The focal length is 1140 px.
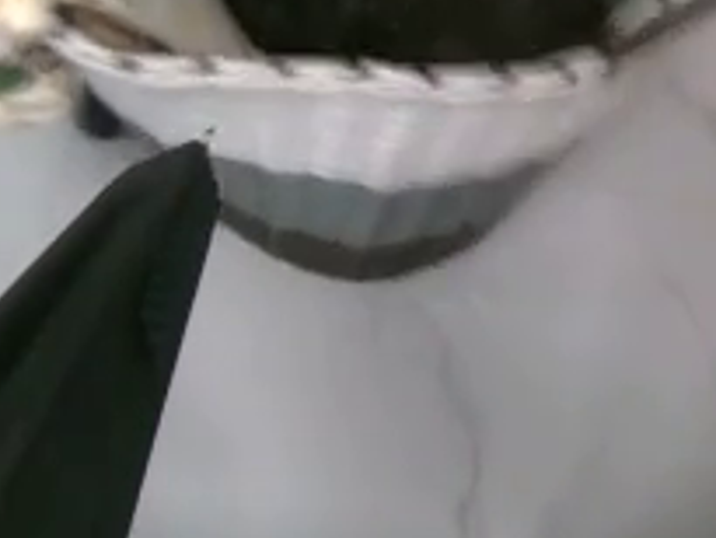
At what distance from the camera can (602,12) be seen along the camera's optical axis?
90.4cm

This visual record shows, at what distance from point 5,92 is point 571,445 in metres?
0.566

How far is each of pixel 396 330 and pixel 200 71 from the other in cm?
46.4

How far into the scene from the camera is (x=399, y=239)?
2.653ft

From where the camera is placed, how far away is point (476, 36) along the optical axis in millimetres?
1018

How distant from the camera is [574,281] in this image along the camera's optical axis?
99.9 centimetres

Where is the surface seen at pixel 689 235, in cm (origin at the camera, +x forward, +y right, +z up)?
(103.1, 31.1, 3.0)

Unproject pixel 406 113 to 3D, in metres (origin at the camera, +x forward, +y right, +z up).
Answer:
(0.558, 0.025, 0.076)

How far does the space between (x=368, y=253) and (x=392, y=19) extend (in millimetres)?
261

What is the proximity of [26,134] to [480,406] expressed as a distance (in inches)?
16.83

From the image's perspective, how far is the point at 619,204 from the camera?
102.7 centimetres

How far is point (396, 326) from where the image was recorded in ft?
3.156

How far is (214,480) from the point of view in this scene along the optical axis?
2.995ft

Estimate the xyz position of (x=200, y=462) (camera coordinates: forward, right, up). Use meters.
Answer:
(0.914, -0.116, -0.148)

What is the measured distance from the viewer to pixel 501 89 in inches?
21.05

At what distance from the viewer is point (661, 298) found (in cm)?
100.8
